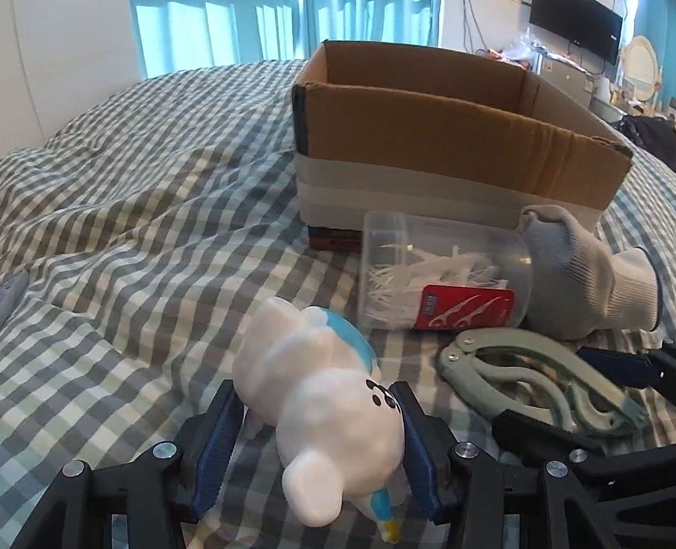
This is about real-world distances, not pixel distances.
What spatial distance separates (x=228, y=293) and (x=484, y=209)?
0.500ft

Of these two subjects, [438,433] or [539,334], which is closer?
[438,433]

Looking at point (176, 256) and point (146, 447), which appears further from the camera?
point (176, 256)

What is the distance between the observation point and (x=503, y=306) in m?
0.15

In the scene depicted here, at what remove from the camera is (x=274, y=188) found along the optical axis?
23.4 cm

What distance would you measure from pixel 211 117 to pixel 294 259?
12.24 inches

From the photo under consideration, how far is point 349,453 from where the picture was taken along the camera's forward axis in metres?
0.07

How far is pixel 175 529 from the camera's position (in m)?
0.05

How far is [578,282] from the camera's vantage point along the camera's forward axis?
134mm

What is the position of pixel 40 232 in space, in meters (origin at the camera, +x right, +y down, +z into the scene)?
(-0.257, -0.046, 0.195)

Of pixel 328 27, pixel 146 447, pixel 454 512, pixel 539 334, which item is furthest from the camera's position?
pixel 328 27

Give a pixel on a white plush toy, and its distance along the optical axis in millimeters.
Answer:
[321,392], 79 millimeters

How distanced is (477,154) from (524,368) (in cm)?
11.1

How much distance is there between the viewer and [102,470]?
0.191ft

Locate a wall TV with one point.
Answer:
(575, 30)

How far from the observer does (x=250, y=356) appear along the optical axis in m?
0.09

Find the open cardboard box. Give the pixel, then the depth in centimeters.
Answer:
(432, 118), 14.2 centimeters

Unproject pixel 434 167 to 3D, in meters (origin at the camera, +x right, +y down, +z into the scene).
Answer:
(0.051, -0.057, 0.161)

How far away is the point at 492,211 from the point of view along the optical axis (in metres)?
0.18

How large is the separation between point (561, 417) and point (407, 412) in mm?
95
